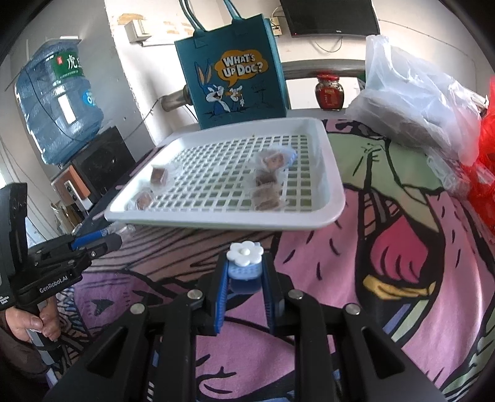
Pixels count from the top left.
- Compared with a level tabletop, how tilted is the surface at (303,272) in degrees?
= 0
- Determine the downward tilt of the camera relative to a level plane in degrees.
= 39
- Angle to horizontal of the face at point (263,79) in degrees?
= 85
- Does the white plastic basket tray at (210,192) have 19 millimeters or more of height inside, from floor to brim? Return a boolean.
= True
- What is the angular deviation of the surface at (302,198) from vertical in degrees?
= 87
